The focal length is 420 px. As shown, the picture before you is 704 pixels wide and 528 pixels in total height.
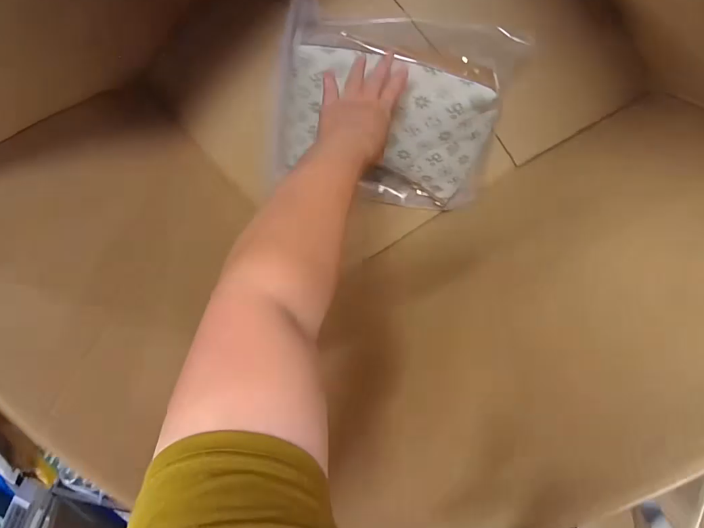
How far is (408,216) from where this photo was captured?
0.73 m

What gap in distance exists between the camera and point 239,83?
71.7 centimetres

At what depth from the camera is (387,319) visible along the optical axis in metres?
0.55

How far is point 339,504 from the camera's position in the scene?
36.5 centimetres

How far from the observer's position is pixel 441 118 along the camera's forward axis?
53.3cm

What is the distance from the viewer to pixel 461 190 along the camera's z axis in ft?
2.33

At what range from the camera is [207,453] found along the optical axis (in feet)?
0.53

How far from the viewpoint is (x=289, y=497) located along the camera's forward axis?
153 millimetres

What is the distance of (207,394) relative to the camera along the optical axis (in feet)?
0.64
